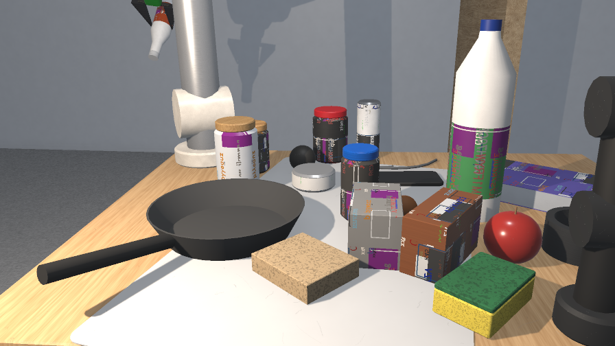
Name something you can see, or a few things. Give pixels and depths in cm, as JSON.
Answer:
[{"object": "box", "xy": [375, 225], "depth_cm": 60.9}, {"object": "bottle", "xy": [159, 31], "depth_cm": 144.9}, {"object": "phone", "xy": [411, 178], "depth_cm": 94.6}]

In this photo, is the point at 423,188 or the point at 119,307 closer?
the point at 119,307

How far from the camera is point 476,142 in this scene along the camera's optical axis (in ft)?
2.38

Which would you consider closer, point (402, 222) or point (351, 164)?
point (402, 222)

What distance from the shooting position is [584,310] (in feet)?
1.58

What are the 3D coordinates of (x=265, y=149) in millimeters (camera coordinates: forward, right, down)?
(997, -87, -50)

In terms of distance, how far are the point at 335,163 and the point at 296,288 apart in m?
0.54

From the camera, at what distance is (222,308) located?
0.55m

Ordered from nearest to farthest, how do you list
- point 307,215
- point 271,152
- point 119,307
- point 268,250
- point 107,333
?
point 107,333 < point 119,307 < point 268,250 < point 307,215 < point 271,152

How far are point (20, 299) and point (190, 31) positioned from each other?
0.62 m

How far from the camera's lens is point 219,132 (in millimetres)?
832

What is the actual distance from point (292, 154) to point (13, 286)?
553mm

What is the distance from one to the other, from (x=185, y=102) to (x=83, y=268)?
55.2 centimetres

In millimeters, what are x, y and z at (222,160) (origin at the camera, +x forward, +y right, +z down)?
(841, -151, -23)

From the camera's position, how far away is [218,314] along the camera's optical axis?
0.54m

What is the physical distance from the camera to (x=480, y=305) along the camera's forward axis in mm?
489

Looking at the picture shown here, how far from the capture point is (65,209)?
2.38m

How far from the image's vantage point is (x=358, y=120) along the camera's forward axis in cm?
107.8
